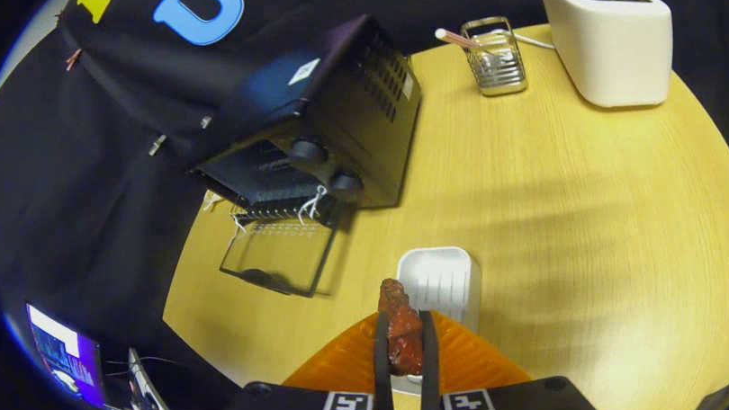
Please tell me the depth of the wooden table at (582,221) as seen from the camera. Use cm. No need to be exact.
~21 centimetres
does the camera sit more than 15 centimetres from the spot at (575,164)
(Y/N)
Y
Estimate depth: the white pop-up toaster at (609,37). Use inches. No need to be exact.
~6 inches
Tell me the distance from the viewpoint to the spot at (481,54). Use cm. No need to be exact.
~31 centimetres
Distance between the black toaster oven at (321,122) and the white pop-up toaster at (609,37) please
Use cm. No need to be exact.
~28 centimetres
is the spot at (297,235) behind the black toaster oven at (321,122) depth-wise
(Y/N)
Y
